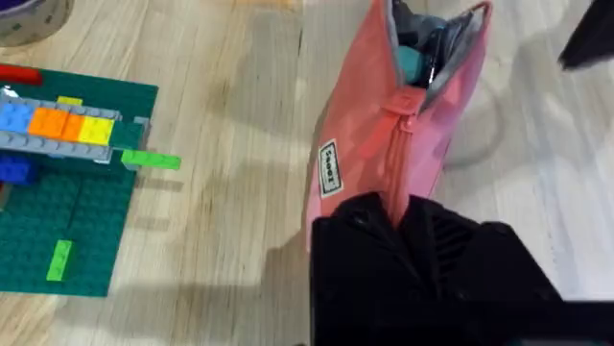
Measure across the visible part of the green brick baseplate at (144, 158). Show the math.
Real size ≈ 3.2 cm
Opposite edges: (122, 156), (180, 162)
Size in the image = √((180 − 122)² + (162 − 156)²) = 58 px
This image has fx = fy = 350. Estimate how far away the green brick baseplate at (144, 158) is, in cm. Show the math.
Depth = focal length × real size ÷ size in the image = 350 × 3.2 ÷ 58 = 19.3 cm
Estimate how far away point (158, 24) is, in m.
0.303
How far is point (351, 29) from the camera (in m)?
0.342
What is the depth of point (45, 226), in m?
0.226
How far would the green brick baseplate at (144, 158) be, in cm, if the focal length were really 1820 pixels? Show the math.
Depth = focal length × real size ÷ size in the image = 1820 × 3.2 ÷ 58 = 100.4 cm
